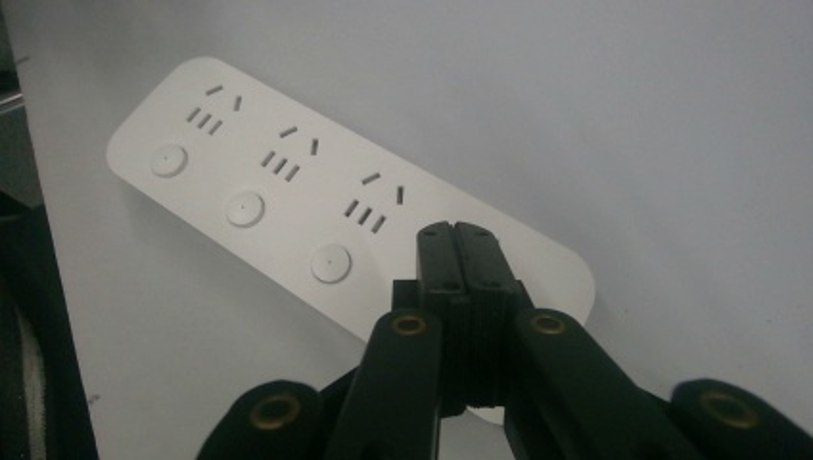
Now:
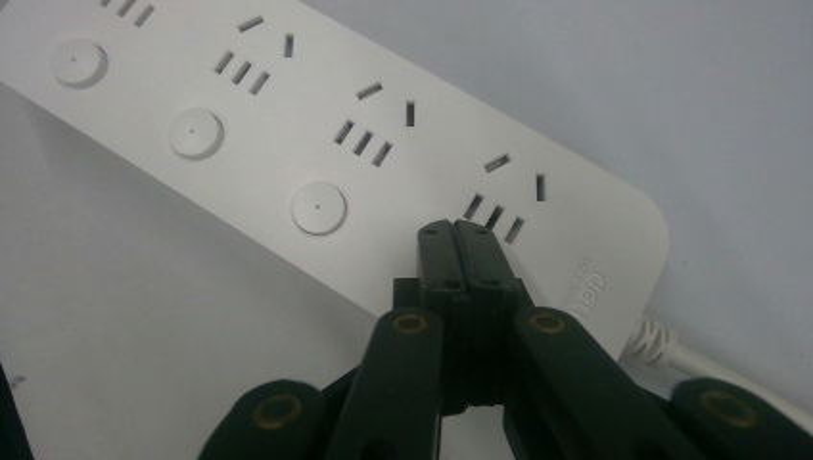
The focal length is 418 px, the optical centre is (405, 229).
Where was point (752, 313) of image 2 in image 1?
[689, 355]
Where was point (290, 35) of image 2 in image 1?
[316, 139]
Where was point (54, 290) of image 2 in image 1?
[127, 327]
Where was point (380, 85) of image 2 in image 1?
[379, 174]
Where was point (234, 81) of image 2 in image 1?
[274, 172]
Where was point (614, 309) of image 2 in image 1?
hidden
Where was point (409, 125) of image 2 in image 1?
[399, 203]
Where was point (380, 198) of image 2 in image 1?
[376, 256]
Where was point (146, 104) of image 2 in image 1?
[212, 188]
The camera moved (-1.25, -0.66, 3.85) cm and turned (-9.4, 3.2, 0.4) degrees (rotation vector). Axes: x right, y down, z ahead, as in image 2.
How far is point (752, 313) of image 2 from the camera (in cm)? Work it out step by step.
In image 1: (689, 355)
Lens distortion: small
With the camera's turn undone = (689, 355) rotated by (9.4, -3.2, -0.4) degrees = (648, 278)
Parallax in x = 648 - 752 = -104 px
Pixels from centre = 648 - 405 = 243 px
Depth = (focal length × move right - pixels from centre × move ahead) / parallax = (418 × (-1.25) - 243 × 3.85) / (-104) = (-522.5 - 935.55) / (-104) = -1458.05 / (-104) = 14.0 cm
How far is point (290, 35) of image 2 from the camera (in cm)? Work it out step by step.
In image 1: (316, 139)
Lens distortion: small
With the camera's turn undone = (316, 139) rotated by (9.4, -3.2, -0.4) degrees = (285, 63)
Parallax in y = 63 - 35 = 28 px
Pixels from centre = 63 - 229 = -166 px
Depth = (focal length × move down - pixels from centre × move ahead) / parallax = (418 × (-0.66) - (-166) × 3.85) / 28 = (-275.88 - (-639.1)) / 28 = 363.22 / 28 = 13.0 cm
